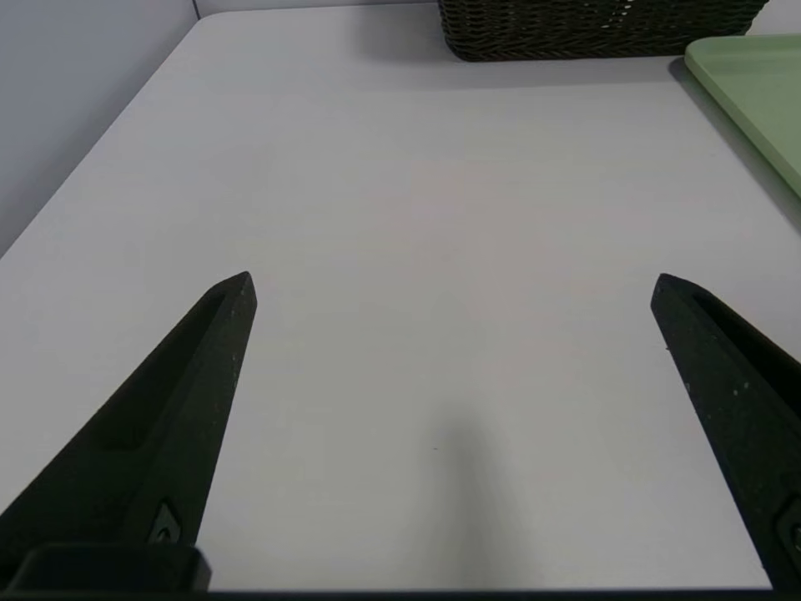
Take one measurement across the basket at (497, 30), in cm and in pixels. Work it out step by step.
Real size ~ 24.0 cm
Edges: (444, 30), (746, 30)
Apparent size = 746 - 444 = 302 px
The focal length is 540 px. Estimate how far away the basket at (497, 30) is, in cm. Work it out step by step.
Distance = focal length * real size / apparent size = 540 * 24.0 / 302 = 42.9 cm
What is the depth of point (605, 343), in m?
0.227
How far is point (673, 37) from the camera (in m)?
0.424
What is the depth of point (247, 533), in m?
0.177
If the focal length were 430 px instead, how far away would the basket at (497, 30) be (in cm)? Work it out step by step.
Distance = focal length * real size / apparent size = 430 * 24.0 / 302 = 34.2 cm
